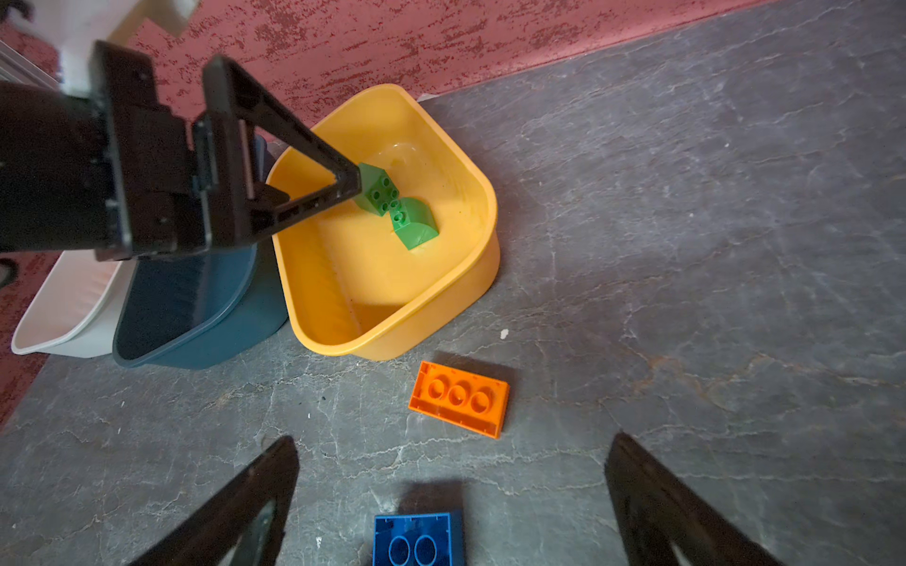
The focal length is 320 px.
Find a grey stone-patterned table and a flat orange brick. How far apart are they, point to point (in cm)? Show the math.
Grey stone-patterned table: at (686, 245), depth ≈ 21.3 cm
Flat orange brick: at (458, 398), depth ≈ 21.4 cm
Difference across the image ≈ 18.0 cm
Depth difference = 21.4 - 21.3 = 0.1 cm
Straight-line distance = √(difference across the image² + depth difference²) = √(18.0² + 0.1²) = 18.0 cm
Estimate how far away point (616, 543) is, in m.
0.163
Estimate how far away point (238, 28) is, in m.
0.384
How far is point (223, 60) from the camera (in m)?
0.119
